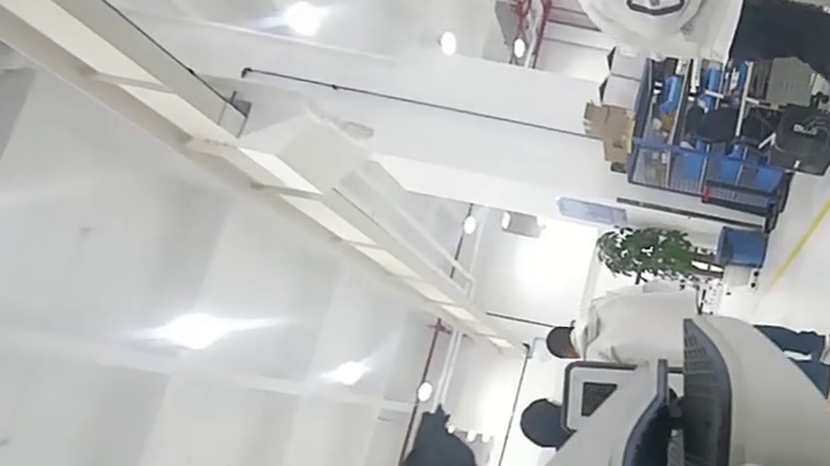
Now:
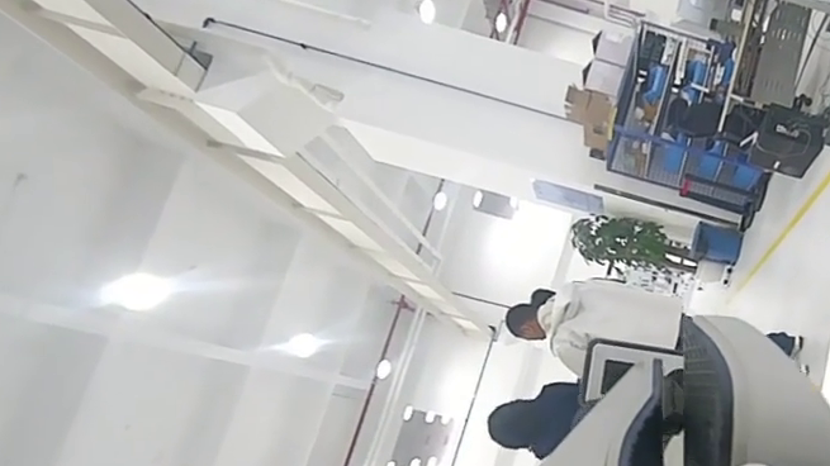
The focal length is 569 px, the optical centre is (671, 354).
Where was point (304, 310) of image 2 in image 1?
[348, 339]
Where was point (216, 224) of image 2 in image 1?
[262, 262]
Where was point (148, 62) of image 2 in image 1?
[193, 114]
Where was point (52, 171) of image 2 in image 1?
[113, 223]
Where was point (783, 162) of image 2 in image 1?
[803, 161]
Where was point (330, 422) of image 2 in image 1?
[376, 445]
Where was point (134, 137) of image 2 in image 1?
[185, 185]
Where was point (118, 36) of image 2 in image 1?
[166, 92]
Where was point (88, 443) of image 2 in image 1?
out of view
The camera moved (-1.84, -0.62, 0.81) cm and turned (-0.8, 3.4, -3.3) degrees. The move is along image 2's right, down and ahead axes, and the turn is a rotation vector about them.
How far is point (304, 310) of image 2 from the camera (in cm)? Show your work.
Same point in image 1: (348, 339)
Lens distortion: small
With the camera's turn undone = (348, 339) rotated by (0.8, -3.4, 3.3) degrees = (303, 310)
Disparity in x = 303 - 304 = -1 px, too small to triangulate
Depth: about 761.5 cm
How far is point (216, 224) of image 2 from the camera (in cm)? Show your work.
Same point in image 1: (262, 262)
Lens distortion: small
With the camera's turn undone = (262, 262) rotated by (0.8, -3.4, 3.3) degrees = (214, 224)
Disparity in x = 214 - 216 = -2 px, too small to triangulate
Depth: about 654.2 cm
